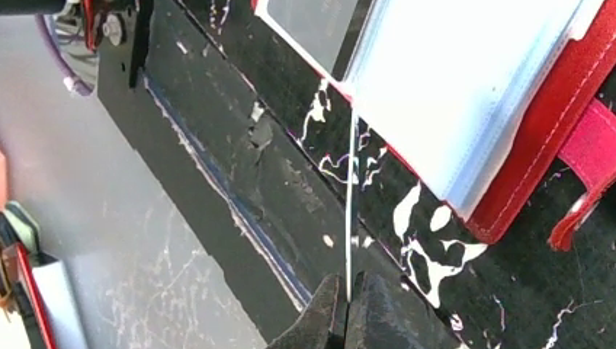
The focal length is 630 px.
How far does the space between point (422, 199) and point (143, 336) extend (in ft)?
1.196

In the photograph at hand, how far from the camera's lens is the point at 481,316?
22.7 cm

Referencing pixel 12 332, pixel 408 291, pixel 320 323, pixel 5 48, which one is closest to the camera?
pixel 320 323

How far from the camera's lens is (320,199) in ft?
0.969

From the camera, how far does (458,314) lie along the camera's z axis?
0.777 ft

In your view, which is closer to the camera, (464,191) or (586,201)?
(586,201)

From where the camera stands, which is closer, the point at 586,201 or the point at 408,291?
the point at 586,201

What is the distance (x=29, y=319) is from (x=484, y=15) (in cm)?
62.9

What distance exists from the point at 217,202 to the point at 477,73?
21.2 centimetres

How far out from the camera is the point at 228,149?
1.172 feet

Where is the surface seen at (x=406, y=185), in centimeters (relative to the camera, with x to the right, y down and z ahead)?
(3.9, 0.4, 24.6)

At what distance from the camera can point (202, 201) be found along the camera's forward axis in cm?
38.6

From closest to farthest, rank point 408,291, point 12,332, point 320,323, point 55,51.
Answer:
1. point 320,323
2. point 408,291
3. point 55,51
4. point 12,332

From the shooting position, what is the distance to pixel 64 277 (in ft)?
2.200

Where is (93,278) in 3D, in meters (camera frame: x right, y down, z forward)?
(-0.196, 0.097, 0.604)

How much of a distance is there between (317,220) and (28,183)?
506mm

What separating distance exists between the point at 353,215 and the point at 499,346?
0.086 m

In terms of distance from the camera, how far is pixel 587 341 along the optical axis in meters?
0.192

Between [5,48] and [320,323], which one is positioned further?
[5,48]

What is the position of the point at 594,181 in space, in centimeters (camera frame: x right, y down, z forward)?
(8.4, 0.2, 17.6)

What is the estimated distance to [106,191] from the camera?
520mm

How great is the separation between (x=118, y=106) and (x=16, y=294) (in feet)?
1.135

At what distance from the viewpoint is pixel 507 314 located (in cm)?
21.7
